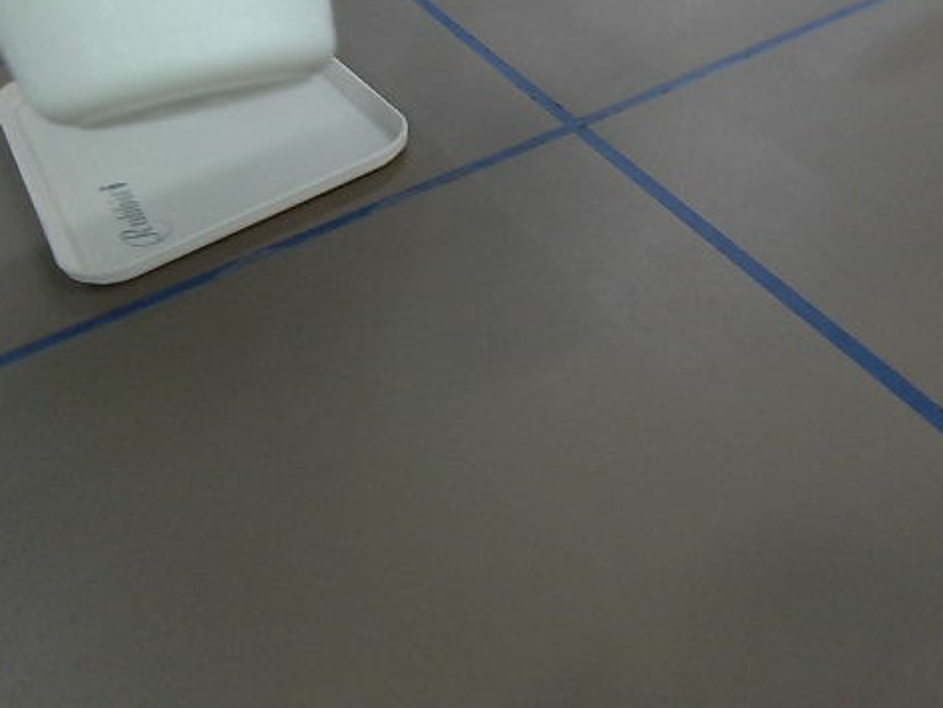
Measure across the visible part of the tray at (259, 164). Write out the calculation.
True size ~ 24.1 cm
Edge pixels: (24, 185), (393, 160)
Size in the image = sqrt((393 - 24)**2 + (185 - 160)**2) = 370 px
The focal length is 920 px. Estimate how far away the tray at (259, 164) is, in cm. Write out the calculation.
Distance = focal length * true size / size in the image = 920 * 24.1 / 370 = 59.9 cm
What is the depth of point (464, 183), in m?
0.560
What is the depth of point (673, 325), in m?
0.447
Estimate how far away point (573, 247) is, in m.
0.502
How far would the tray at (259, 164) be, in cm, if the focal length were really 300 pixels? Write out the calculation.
Distance = focal length * true size / size in the image = 300 * 24.1 / 370 = 19.5 cm
